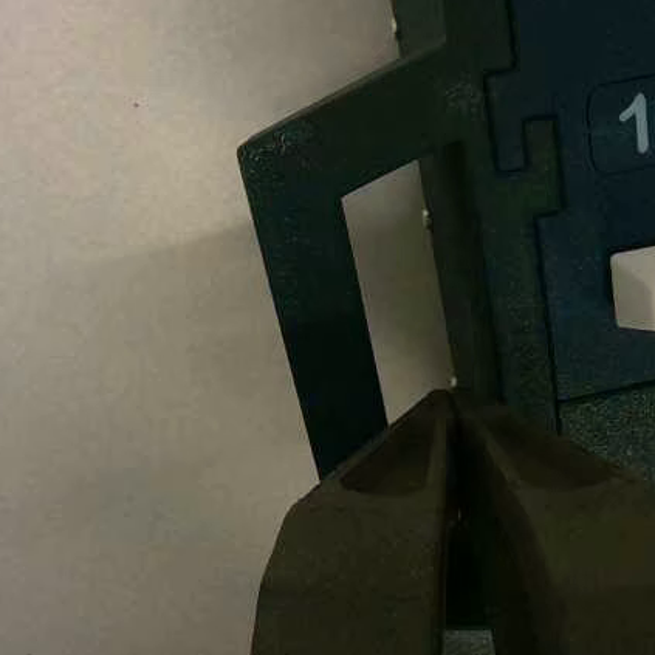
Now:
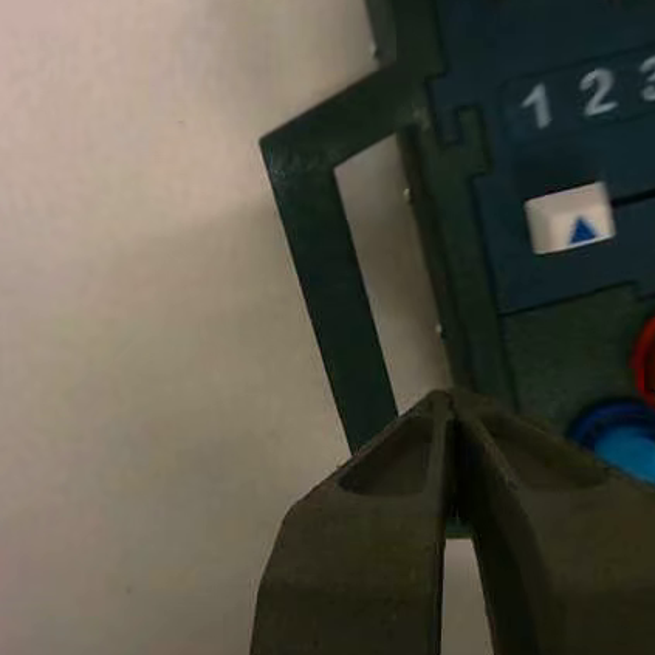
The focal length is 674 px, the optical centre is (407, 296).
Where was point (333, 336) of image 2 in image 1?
[329, 423]
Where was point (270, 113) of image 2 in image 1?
[256, 100]
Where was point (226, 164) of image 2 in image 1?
[198, 162]
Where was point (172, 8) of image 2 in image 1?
out of view
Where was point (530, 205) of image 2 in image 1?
[618, 261]
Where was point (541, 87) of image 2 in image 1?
[643, 96]
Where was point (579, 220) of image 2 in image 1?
out of view
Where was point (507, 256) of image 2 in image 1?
[575, 325]
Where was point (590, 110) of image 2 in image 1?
out of view
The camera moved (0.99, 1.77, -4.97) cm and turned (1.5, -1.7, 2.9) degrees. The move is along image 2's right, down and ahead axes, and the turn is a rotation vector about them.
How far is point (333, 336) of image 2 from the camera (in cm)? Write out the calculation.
Match in image 1: (329, 423)
Lens distortion: small
Without the rotation = (329, 423) rotated by (-1.5, 1.7, -2.9) degrees = (356, 444)
Parallax in y = 444 − 336 = 108 px
Pixels from centre = 444 − 296 = 148 px
Depth = (focal length × move down − pixels from centre × move ahead) ÷ parallax = (674 × 1.77 − 148 × (-4.97)) ÷ 108 = (1192.98 − (-735.56)) ÷ 108 = 1928.54 ÷ 108 = 17.9 cm
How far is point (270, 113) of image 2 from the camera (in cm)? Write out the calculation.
Match in image 1: (256, 100)
Lens distortion: small
Without the rotation = (256, 100) rotated by (-1.5, 1.7, -2.9) degrees = (269, 127)
Parallax in y = 127 − 113 = 14 px
Pixels from centre = 127 − 296 = -169 px
Depth = (focal length × move down − pixels from centre × move ahead) ÷ parallax = (674 × 1.77 − (-169) × (-4.97)) ÷ 14 = (1192.98 − 839.93) ÷ 14 = 353.05 ÷ 14 = 25.2 cm
